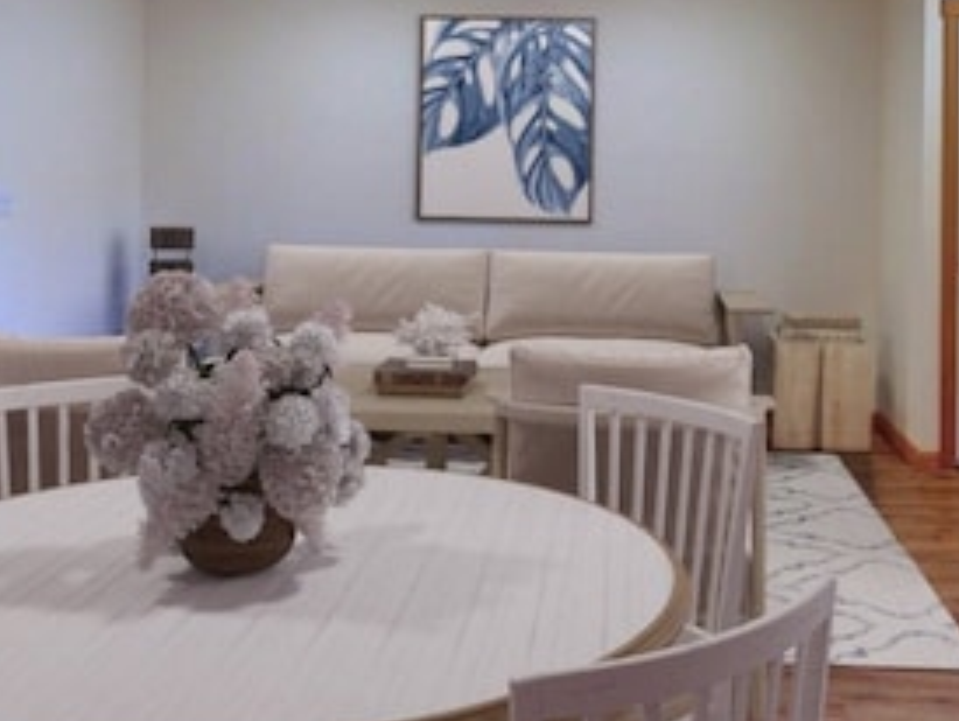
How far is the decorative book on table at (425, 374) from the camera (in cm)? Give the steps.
Edges: (372, 376), (474, 379)
True size ≈ 33.1 cm
Size in pixels = √((474 - 372)² + (379 - 376)²) = 102 px
Focal length ≈ 1080 px
Distance = focal length × true size / size in pixels = 1080 × 33.1 / 102 = 350.5 cm
